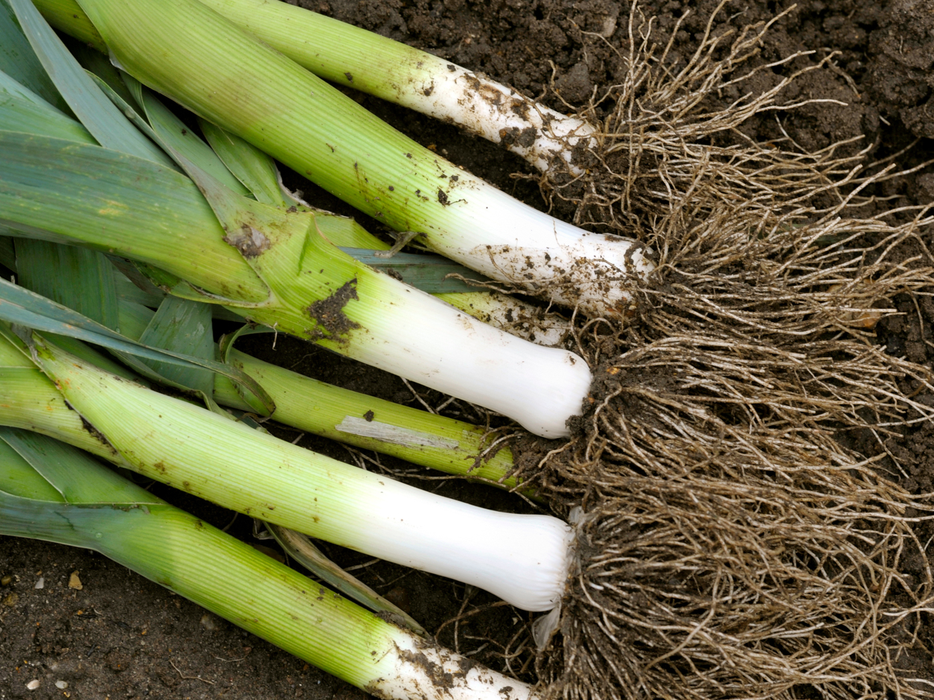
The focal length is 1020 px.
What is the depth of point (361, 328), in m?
0.41
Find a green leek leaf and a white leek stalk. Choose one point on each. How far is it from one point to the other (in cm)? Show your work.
Green leek leaf: pixel (2, 303), depth ≈ 36.7 cm
White leek stalk: pixel (316, 487), depth ≈ 40.6 cm
Difference in the image plane ≈ 13.1 cm
Depth difference = 40.6 - 36.7 = 3.9 cm
Total distance = √(difference in the image plane² + depth difference²) = √(13.1² + 3.9²) = 13.7 cm
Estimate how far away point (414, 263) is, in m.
0.44
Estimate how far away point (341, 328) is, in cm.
40.5
